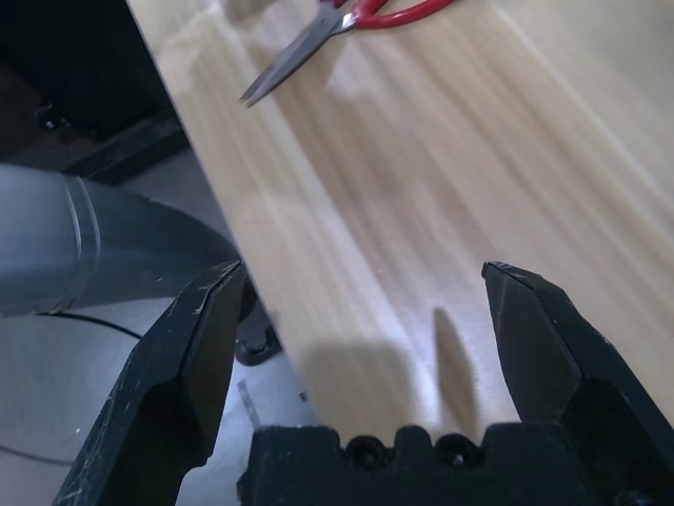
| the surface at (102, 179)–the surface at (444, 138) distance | 86.7 cm |
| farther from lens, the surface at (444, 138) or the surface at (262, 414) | the surface at (262, 414) |
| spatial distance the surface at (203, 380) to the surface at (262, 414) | 71.5 cm |
